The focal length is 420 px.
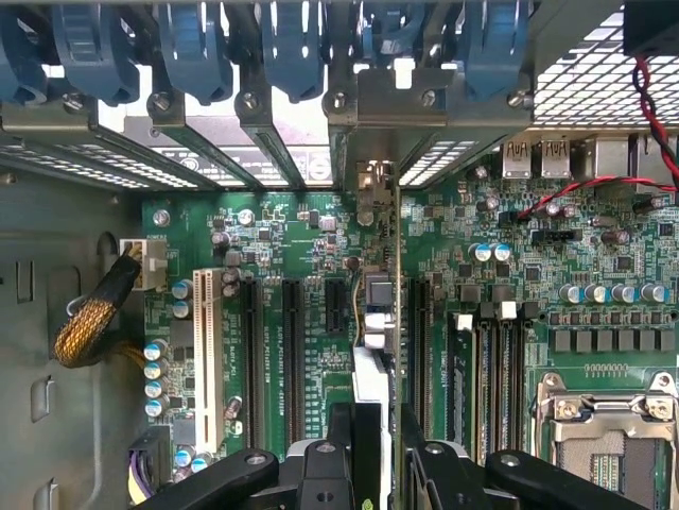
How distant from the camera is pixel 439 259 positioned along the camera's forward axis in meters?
0.21

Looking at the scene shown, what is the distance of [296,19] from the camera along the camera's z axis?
0.258 ft

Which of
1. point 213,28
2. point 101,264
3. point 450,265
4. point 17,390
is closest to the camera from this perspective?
point 213,28

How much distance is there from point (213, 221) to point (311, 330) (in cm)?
7.2

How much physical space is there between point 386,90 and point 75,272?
0.14m

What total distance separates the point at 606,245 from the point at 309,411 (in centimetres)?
17.0

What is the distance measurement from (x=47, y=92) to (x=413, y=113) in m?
0.08

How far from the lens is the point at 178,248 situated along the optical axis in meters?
0.21

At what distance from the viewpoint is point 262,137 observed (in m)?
0.11

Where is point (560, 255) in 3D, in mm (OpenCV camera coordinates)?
(110, -2, 206)

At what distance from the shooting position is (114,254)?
19.3cm

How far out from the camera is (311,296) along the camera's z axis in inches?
8.15

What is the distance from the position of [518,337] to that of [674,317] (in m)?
0.08

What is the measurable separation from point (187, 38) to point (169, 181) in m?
0.11

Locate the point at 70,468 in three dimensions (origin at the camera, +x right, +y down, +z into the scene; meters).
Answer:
(-0.106, 0.082, 0.163)

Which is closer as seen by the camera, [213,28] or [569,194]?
[213,28]

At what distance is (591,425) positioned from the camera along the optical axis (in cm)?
20.3

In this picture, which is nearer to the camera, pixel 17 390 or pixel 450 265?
pixel 17 390

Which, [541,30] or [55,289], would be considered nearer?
[541,30]

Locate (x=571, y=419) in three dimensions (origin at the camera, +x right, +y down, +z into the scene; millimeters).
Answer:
(115, 78, 204)

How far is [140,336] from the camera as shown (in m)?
0.21

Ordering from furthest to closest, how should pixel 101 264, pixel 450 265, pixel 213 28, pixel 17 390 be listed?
pixel 450 265
pixel 101 264
pixel 17 390
pixel 213 28

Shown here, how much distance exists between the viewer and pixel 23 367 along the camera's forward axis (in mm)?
139
